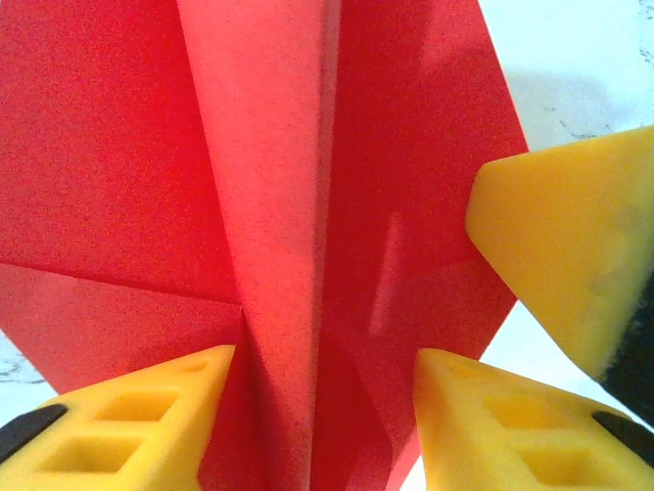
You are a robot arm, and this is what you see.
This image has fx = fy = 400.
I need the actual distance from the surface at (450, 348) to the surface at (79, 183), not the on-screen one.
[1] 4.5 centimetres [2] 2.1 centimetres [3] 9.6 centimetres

3

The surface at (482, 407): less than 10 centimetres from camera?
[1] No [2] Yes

2

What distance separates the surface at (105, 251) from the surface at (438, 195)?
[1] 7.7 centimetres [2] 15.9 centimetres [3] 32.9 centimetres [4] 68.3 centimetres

1

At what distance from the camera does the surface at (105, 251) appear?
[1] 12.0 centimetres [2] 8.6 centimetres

2

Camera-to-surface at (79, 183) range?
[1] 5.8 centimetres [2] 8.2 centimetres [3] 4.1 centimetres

2

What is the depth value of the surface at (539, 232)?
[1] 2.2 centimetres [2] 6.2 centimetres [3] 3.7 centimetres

2

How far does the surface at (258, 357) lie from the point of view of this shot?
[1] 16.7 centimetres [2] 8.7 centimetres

2

